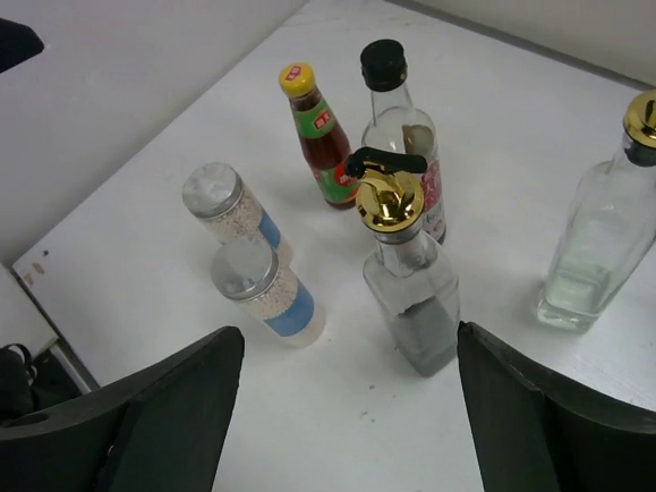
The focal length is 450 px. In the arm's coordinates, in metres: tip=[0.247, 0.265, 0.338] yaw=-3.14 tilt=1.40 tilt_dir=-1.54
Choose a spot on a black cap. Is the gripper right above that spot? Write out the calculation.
Black cap: pixel (383, 57)
Going straight down, the gripper lands at: (429, 461)
Gap right in the image ≈ 0.009 m (measured in the arm's xy plane; from this camera angle, the point appears left of the landing spot)
Gap up in the image ≈ 0.223 m
Image right, in the arm's axes = (cos(yaw), sin(yaw)) = (cos(-3.14), sin(-3.14)) = (-1.000, -0.002)
Image up, in the arm's axes = (-sin(yaw), cos(yaw)) = (0.002, -1.000)
Move = gap right × image right + gap up × image up = 0.009 × (-1.000, -0.002) + 0.223 × (0.002, -1.000) = (-0.009, -0.223) m
Target = tip + move = (0.247, 0.265) + (-0.009, -0.223) = (0.238, 0.042) m
Distance to move = √((-0.009)² + (-0.223)²) = 0.223 m
Lined up (within 0.02 m)? 0.223 ≥ 0.02, so no
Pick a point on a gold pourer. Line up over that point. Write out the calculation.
Gold pourer: pixel (389, 198)
Going straight down, the gripper lands at: (429, 461)
Gap right in the image ≈ 0.011 m (measured in the arm's xy plane; from this camera angle, the point appears left of the landing spot)
Gap up in the image ≈ 0.085 m
Image right, in the arm's axes = (cos(yaw), sin(yaw)) = (cos(-3.14), sin(-3.14)) = (-1.000, -0.002)
Image up, in the arm's axes = (-sin(yaw), cos(yaw)) = (0.002, -1.000)
Move = gap right × image right + gap up × image up = 0.011 × (-1.000, -0.002) + 0.085 × (0.002, -1.000) = (-0.011, -0.085) m
Target = tip + move = (0.247, 0.265) + (-0.011, -0.085) = (0.236, 0.180) m
Distance to move = √((-0.011)² + (-0.085)²) = 0.086 m
Lined up already (within 0.02 m)? 0.086 ≥ 0.02, so no
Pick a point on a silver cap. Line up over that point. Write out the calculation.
Silver cap: pixel (245, 265)
Going straight down, the gripper lands at: (429, 461)
Gap right in the image ≈ -0.128 m
Gap up in the image ≈ 0.135 m
Image right, in the arm's axes = (cos(yaw), sin(yaw)) = (cos(-3.14), sin(-3.14)) = (-1.000, -0.002)
Image up, in the arm's axes = (-sin(yaw), cos(yaw)) = (0.002, -1.000)
Move = gap right × image right + gap up × image up = -0.128 × (-1.000, -0.002) + 0.135 × (0.002, -1.000) = (0.128, -0.135) m
Target = tip + move = (0.247, 0.265) + (0.128, -0.135) = (0.375, 0.130) m
Distance to move = √(0.128² + (-0.135)²) = 0.186 m
Lined up already (within 0.02 m)? 0.186 ≥ 0.02, so no
